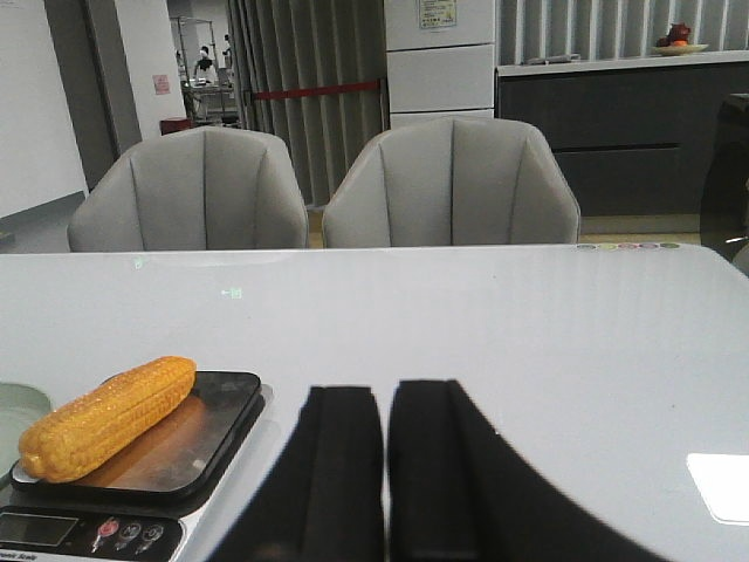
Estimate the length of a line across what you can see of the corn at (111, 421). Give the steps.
Physical span: about 4.3 cm
Edges: (94, 390), (125, 445)
Span in pixels = sqrt((125 - 94)^2 + (445 - 390)^2) = 63 px
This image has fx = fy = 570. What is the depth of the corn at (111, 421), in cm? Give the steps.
Depth = focal length * physical span / span in pixels = 570 * 4.3 / 63 = 38.9 cm
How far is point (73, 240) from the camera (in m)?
1.16
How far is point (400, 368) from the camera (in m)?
0.55
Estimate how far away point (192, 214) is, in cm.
126.0
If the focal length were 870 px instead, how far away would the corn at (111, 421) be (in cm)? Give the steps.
Depth = focal length * physical span / span in pixels = 870 * 4.3 / 63 = 59.4 cm
